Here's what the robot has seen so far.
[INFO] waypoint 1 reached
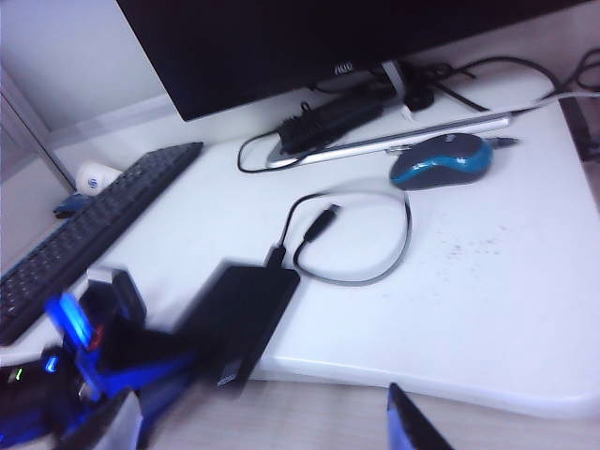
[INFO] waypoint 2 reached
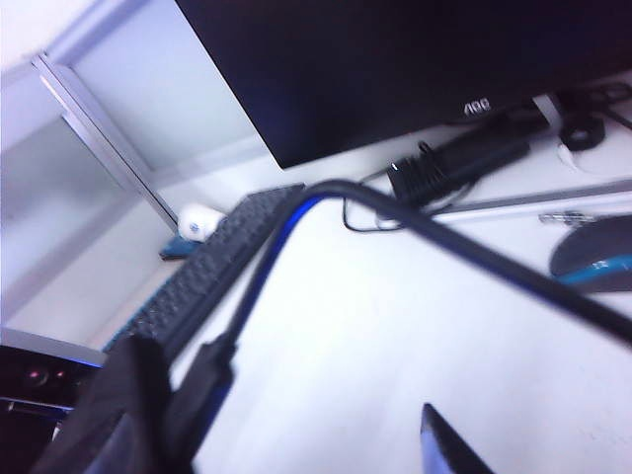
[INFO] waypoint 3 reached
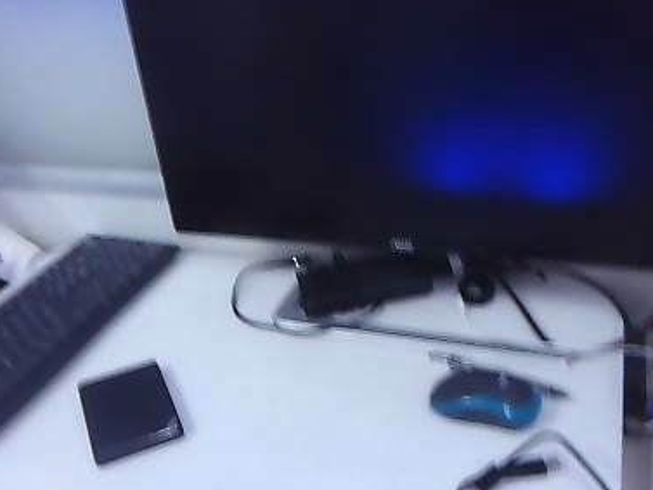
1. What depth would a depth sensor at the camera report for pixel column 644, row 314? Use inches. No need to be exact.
33
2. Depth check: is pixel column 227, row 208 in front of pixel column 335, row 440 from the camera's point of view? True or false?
false
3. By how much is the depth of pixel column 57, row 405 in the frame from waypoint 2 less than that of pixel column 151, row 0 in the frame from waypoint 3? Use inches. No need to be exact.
22
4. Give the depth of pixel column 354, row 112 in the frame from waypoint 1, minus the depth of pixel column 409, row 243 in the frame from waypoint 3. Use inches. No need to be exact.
-8
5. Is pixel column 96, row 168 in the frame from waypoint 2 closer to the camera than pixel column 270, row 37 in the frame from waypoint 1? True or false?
false
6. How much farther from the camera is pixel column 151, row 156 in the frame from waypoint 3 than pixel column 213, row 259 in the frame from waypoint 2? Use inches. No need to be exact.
14
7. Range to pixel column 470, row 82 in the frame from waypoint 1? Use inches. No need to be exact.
22
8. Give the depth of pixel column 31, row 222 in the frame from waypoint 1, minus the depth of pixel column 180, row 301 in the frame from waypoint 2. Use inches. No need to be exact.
12
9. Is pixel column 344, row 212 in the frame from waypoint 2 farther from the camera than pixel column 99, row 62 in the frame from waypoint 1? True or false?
false
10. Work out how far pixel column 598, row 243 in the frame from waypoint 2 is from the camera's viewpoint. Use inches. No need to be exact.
12
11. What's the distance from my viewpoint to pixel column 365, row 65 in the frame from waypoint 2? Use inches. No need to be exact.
17
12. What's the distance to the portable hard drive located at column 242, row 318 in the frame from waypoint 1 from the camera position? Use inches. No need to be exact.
14
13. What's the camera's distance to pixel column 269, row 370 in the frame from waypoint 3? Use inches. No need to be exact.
31
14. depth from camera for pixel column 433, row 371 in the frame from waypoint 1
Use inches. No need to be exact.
10
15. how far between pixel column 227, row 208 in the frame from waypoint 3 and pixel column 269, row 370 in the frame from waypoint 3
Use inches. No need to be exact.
7
